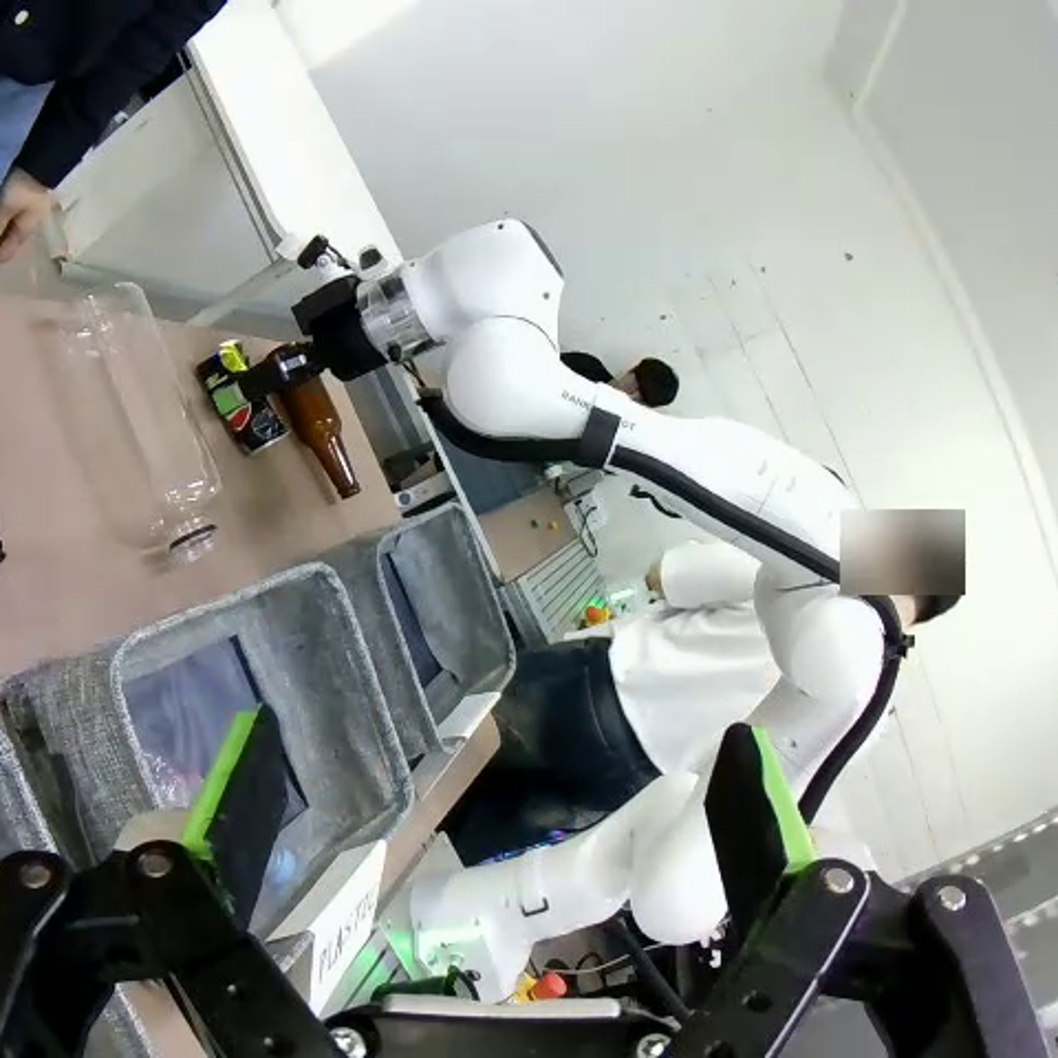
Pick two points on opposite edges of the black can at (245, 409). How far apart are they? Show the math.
Actual size ~ 10.6 cm
Opposite edges: (214, 355), (267, 447)
Size in the image = sqrt((267 - 214)**2 + (447 - 355)**2) = 106 px
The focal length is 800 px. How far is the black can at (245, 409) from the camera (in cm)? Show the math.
Depth = focal length * actual size / size in the image = 800 * 10.6 / 106 = 80.0 cm
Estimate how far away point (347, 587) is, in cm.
70.7
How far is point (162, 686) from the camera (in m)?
0.568
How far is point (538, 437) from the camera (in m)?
0.630
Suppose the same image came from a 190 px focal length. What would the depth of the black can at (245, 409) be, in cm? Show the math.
Depth = focal length * actual size / size in the image = 190 * 10.6 / 106 = 19.0 cm
